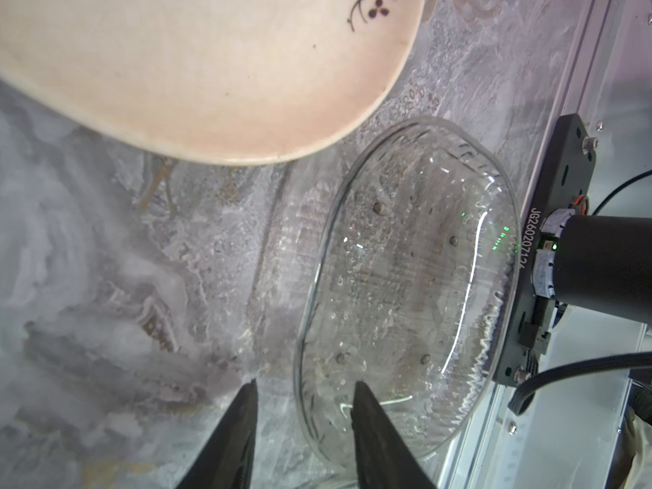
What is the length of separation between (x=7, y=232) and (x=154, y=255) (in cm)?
3.2

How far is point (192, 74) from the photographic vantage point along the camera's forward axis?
0.247ft

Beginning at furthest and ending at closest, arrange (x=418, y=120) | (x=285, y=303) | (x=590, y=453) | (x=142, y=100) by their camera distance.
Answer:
(x=590, y=453) > (x=418, y=120) > (x=285, y=303) > (x=142, y=100)

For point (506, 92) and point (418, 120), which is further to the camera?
point (506, 92)

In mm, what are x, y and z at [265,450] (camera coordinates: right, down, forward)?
(-25, 78, 111)

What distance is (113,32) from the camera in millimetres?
64

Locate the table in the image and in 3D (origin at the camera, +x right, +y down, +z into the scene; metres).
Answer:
(44, 254), at (-0.073, 0.002, 0.065)

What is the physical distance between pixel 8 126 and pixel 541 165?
290 mm

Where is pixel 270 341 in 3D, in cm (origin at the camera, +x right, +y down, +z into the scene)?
(-2.2, 3.5, 10.6)

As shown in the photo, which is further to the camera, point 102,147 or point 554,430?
point 554,430

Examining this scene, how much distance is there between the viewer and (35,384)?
2.66 inches

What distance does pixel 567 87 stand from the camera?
22.9cm

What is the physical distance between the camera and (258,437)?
0.109 metres

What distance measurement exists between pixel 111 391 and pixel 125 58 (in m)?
0.087

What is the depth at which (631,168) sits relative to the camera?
0.350m

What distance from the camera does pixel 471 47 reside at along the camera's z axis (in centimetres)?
15.4

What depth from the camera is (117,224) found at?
7.3 centimetres

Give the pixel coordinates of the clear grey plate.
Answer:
[404,297]

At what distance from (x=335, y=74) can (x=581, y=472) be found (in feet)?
1.887
